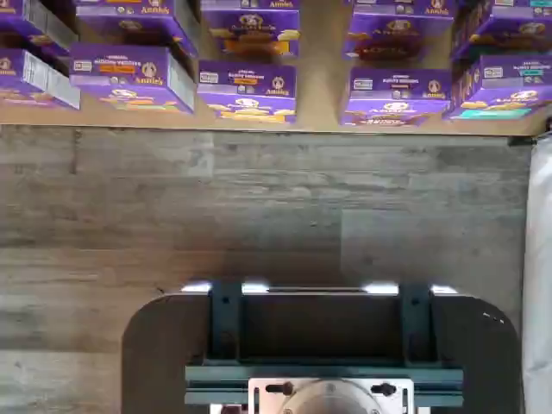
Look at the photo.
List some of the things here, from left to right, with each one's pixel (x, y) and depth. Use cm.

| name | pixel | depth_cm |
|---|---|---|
| purple cracker box | [26, 79] | 75.9 |
| purple cracker box | [135, 78] | 73.9 |
| purple cracker box | [157, 21] | 76.6 |
| purple cracker box | [266, 93] | 73.4 |
| purple cracker box | [266, 27] | 79.8 |
| brown shelf | [323, 75] | 93.1 |
| purple cracker box | [375, 97] | 72.9 |
| purple cracker box | [379, 29] | 78.5 |
| purple cracker box | [492, 26] | 76.8 |
| purple cracker box | [504, 86] | 72.6 |

